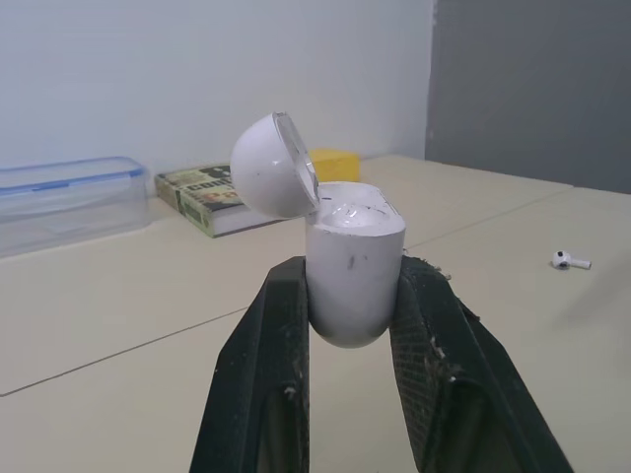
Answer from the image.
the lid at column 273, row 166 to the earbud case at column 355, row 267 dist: 2.5 centimeters
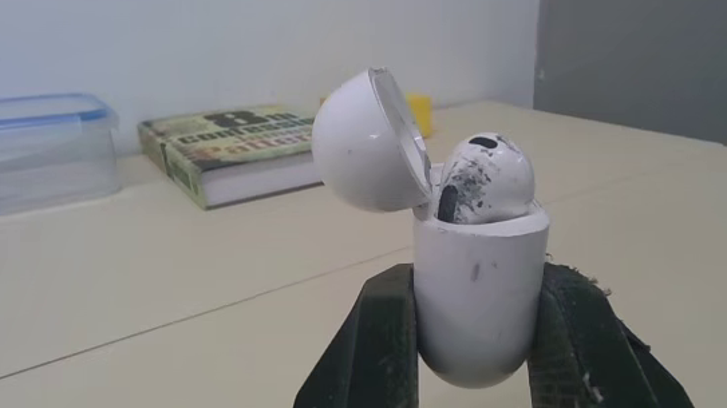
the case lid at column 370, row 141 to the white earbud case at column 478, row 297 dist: 2.7 centimeters
